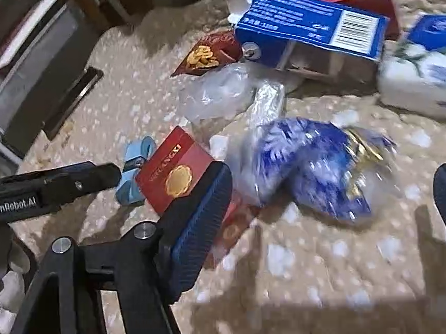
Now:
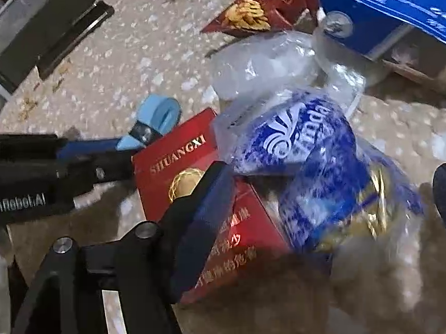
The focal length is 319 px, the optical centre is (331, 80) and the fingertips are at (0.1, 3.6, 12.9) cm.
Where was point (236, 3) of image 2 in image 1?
[193, 50]
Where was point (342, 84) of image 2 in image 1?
[268, 93]
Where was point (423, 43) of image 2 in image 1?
[308, 51]
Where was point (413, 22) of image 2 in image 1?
[296, 38]
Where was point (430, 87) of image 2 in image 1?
[328, 82]
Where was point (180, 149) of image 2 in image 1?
[165, 159]
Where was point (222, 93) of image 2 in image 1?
[190, 118]
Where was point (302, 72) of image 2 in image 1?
[243, 91]
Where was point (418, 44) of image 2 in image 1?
[305, 52]
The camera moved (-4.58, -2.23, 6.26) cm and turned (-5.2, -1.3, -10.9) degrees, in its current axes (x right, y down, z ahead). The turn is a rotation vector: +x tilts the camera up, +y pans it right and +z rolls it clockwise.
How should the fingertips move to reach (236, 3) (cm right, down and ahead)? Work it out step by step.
Match in image 1: (193, 50)
Lens distortion: too large to triangulate
Depth ~ 21.3 cm
Right of the camera ~ -6.7 cm
Down from the camera ~ -5.4 cm
Offset = (right, down, depth) - fingertips = (-6.7, -5.4, 21.3) - (0.1, 3.6, 12.9) = (-6.8, -9.0, 8.4) cm
Between the fingers? no
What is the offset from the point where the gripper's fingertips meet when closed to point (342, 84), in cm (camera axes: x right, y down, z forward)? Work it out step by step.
Match in image 1: (268, 93)
Lens distortion: small
With the camera's turn undone = (268, 93) rotated by (5.2, 1.3, 10.9) degrees = (277, 53)
Parallax in x = 277 - 342 = -65 px
Pixels from centre = 277 - 331 = -54 px
Depth = (focal length * move right - pixels from centre * move ahead) / parallax = (319 * (-4.58) - (-54) * 6.26) / (-65) = (-1461.02 - (-338.04)) / (-65) = -1122.98 / (-65) = 17.3 cm
Right of the camera = (x - centre x) * depth / focal length = (342 - 331) * 17.3 / 319 = 0.6 cm
Down from the camera = (y - centre y) * depth / focal length = (84 - 80) * 17.3 / 319 = 0.2 cm
Offset = (right, down, depth) - fingertips = (0.6, 0.2, 17.3) - (0.1, 3.6, 12.9) = (0.5, -3.4, 4.4) cm
Between the fingers? no
